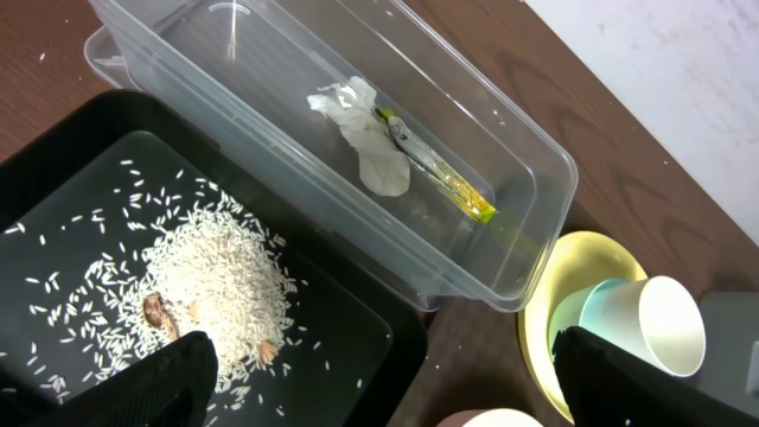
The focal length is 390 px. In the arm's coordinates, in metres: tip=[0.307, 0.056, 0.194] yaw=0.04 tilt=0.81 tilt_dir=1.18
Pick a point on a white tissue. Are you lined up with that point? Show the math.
White tissue: at (346, 106)
Spot straight below the gripper: (267, 327)
Error right in the picture ≈ 0.042 m
Error up in the picture ≈ 0.167 m
Picture right, in the arm's axes = (cos(yaw), sin(yaw)) = (cos(0.04), sin(0.04)) = (0.999, 0.040)
Picture up, in the arm's axes = (-sin(yaw), cos(yaw)) = (-0.040, 0.999)
Move = error right * picture right + error up * picture up = 0.042 * (0.999, 0.040) + 0.167 * (-0.040, 0.999) = (0.035, 0.169) m
Target = tip + move = (0.307, 0.056) + (0.035, 0.169) = (0.342, 0.225) m
Distance to move = sqrt(0.035^2 + 0.169^2) = 0.173 m
Lined up (within 0.02 m)? 0.173 >= 0.02, so no
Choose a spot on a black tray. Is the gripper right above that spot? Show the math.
Black tray: at (62, 177)
Spot straight below the gripper: (267, 327)
Error right in the picture ≈ -0.134 m
Error up in the picture ≈ 0.091 m
Picture right, in the arm's axes = (cos(yaw), sin(yaw)) = (cos(0.04), sin(0.04)) = (0.999, 0.040)
Picture up, in the arm's axes = (-sin(yaw), cos(yaw)) = (-0.040, 0.999)
Move = error right * picture right + error up * picture up = -0.134 * (0.999, 0.040) + 0.091 * (-0.040, 0.999) = (-0.138, 0.086) m
Target = tip + move = (0.307, 0.056) + (-0.138, 0.086) = (0.169, 0.142) m
Distance to move = sqrt((-0.138)^2 + 0.086^2) = 0.163 m
Lined up (within 0.02 m)? 0.163 >= 0.02, so no
